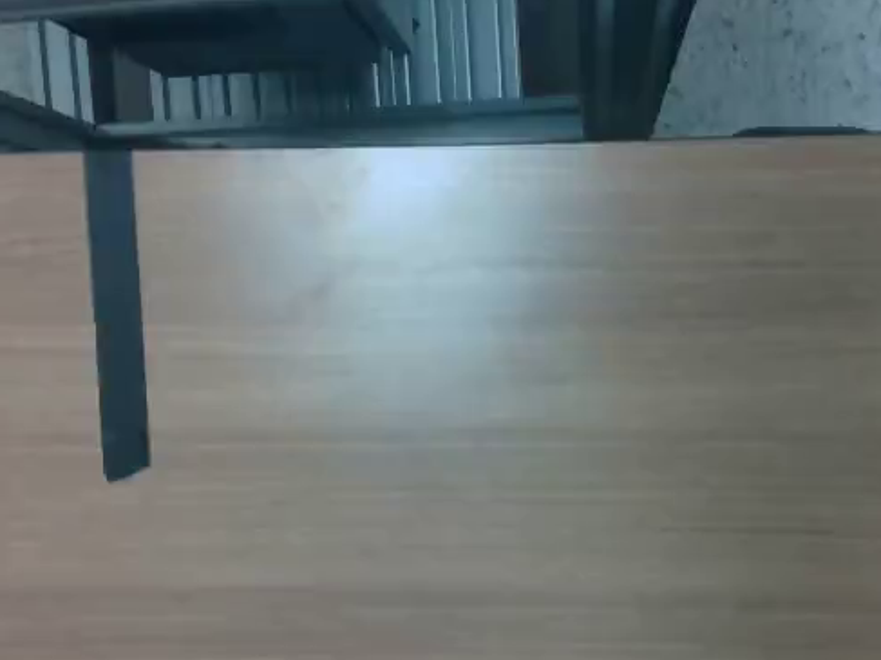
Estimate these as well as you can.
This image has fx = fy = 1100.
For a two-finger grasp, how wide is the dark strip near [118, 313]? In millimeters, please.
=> Something like 24 mm.
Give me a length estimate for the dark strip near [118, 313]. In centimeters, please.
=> About 15.7 cm.
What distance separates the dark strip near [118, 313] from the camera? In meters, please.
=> Depth: 0.534 m.
